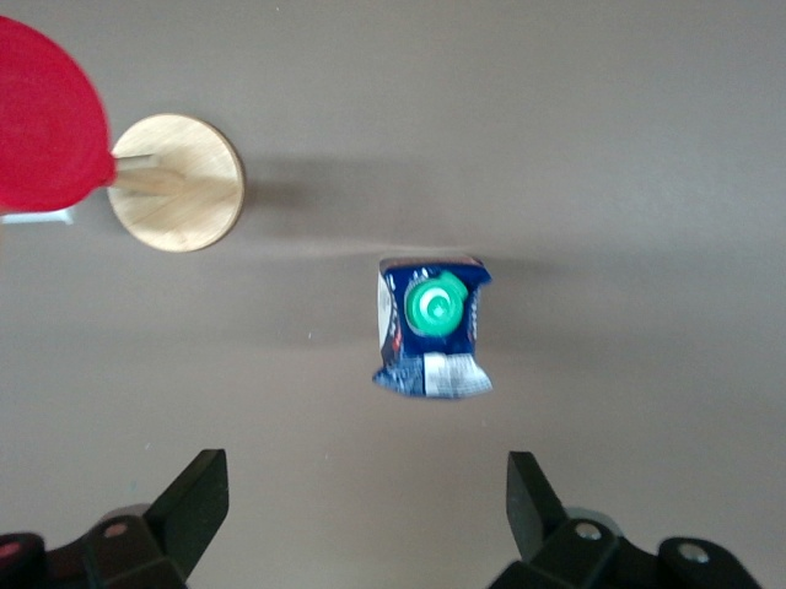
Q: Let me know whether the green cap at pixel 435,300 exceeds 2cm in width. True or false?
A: true
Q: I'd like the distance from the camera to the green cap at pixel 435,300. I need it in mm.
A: around 264mm
